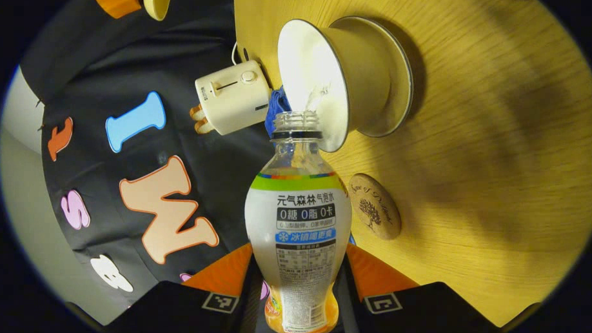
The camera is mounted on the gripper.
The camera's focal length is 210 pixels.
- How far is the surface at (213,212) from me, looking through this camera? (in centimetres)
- Close to 65.0 cm.
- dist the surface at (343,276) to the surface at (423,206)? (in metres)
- 0.081 m
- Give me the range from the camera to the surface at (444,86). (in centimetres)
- It's about 7.1 cm away.
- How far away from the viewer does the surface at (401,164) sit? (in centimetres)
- About 13.2 cm from the camera.
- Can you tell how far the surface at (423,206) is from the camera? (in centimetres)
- Close to 12.6 cm.
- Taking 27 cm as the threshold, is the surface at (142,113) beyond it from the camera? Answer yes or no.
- Yes
